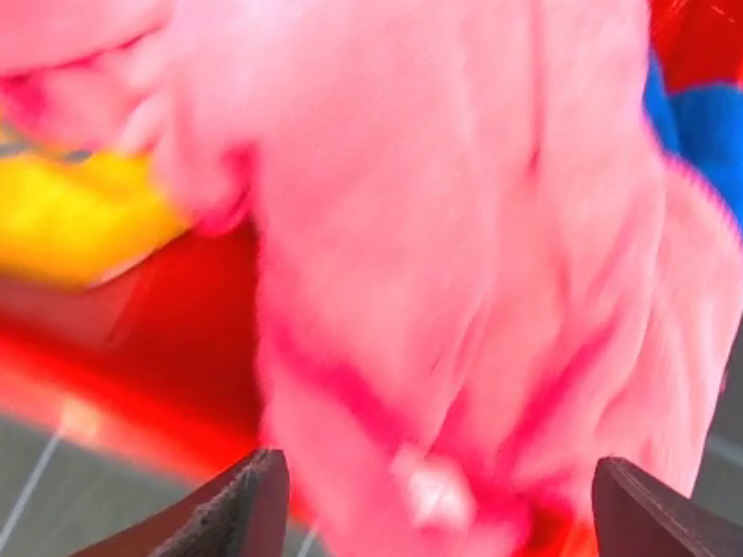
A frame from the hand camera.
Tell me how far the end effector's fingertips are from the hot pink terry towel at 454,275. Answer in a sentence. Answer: I'd put it at 8.0 cm.
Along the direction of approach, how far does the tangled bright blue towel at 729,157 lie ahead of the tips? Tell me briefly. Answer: Around 12.6 cm to go.
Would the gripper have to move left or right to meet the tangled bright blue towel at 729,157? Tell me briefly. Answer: Right, no doubt.
